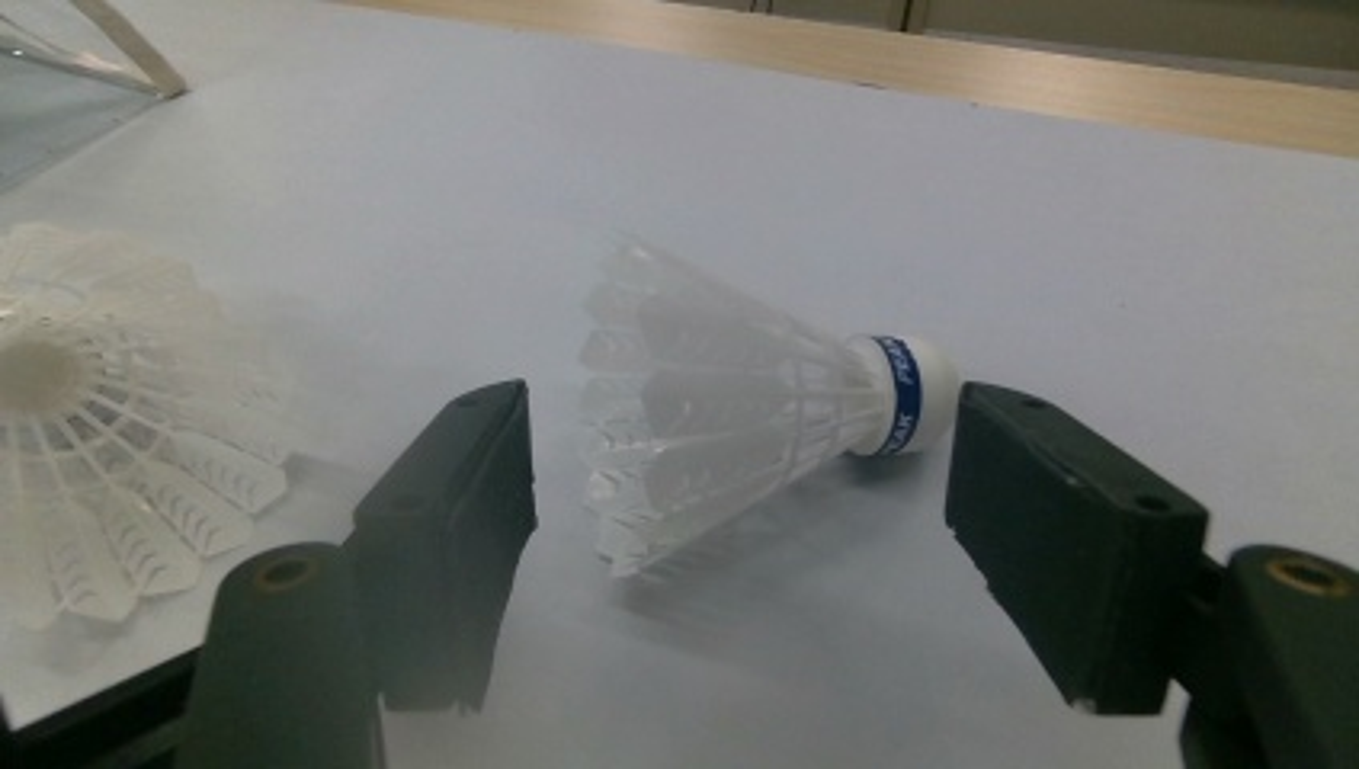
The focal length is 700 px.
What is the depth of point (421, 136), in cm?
25.8
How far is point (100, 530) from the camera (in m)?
0.15
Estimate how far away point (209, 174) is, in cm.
24.7
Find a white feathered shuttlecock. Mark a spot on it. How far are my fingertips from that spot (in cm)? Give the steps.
Where the fingertips would meet: at (733, 437), depth ≈ 11.2 cm
White feathered shuttlecock: at (142, 440), depth ≈ 16.7 cm
Ahead = object depth − fingertip depth = 16.7 − 11.2 = 5.5 cm
Right of the fingertips ≈ -13.8 cm
Down from the fingertips ≈ 0.5 cm
Total distance = √(ahead² + right² + down²) = √(5.5² + (-13.8)² + 0.5²) = 14.9 cm
